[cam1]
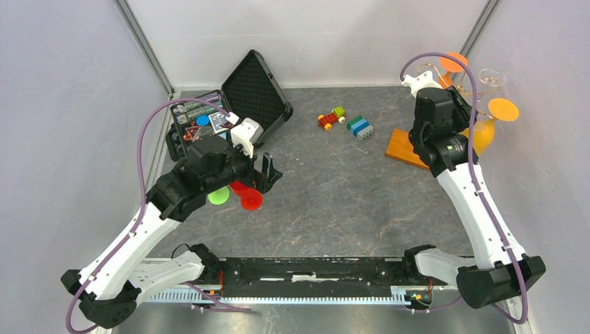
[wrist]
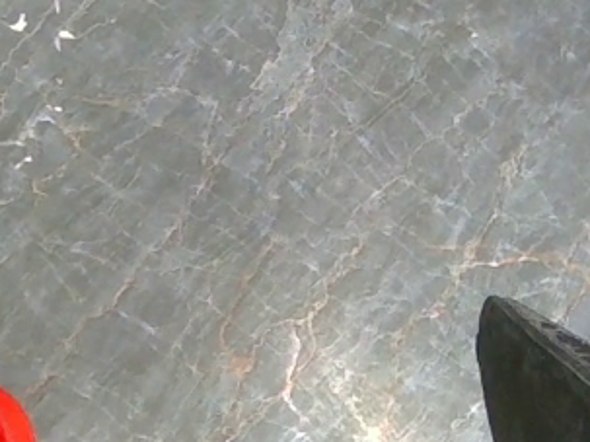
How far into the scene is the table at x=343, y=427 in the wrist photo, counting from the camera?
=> 0.434 metres
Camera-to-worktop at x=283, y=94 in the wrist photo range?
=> 0.467 metres
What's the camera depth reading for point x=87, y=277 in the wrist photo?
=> 0.421 metres
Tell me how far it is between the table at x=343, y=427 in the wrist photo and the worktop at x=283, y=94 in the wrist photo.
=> 0.182 metres
